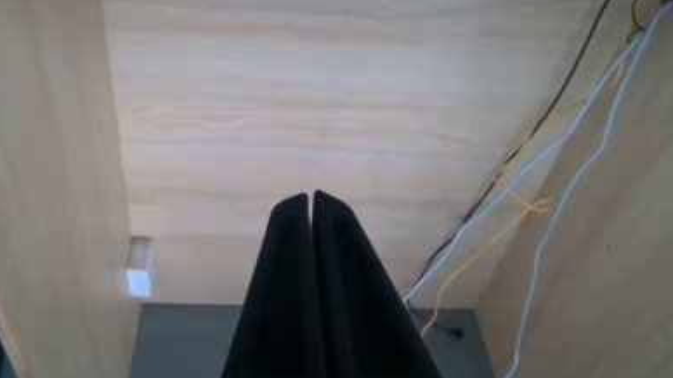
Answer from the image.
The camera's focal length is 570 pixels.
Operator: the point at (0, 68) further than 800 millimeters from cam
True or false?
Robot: False.
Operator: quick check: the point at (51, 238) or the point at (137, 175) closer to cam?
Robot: The point at (51, 238).
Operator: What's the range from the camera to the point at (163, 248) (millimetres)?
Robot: 1039 millimeters.
